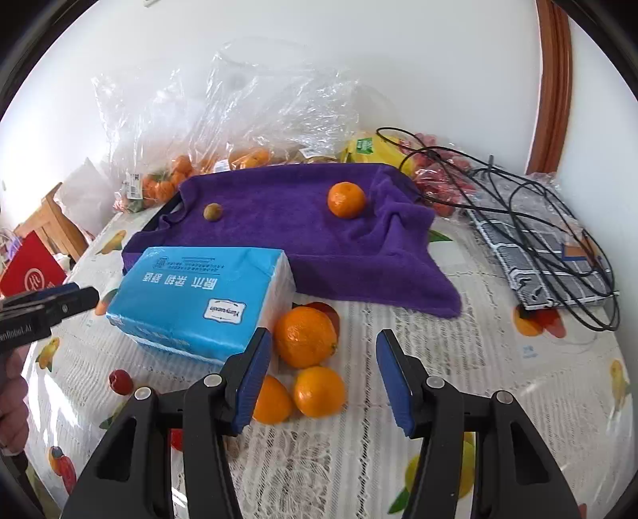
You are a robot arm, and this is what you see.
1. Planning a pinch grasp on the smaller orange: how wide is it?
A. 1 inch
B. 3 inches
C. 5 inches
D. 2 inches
D
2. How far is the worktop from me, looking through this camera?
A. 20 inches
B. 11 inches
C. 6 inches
C
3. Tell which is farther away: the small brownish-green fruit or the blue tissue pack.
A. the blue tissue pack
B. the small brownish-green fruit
B
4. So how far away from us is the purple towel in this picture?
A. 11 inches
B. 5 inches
A
